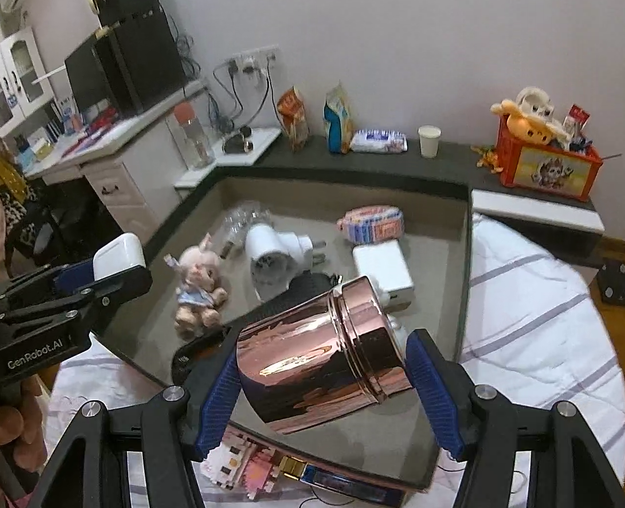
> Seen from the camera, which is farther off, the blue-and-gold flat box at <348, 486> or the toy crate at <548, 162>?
The toy crate, I'd say.
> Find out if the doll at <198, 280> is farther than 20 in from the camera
No
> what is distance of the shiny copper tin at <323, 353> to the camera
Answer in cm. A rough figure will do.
9 cm from the camera.
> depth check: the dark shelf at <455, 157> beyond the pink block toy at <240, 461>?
Yes
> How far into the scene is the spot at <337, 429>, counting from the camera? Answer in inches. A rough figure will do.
Depth: 7 in.
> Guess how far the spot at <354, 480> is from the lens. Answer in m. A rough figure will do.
Estimated at 0.14 m.
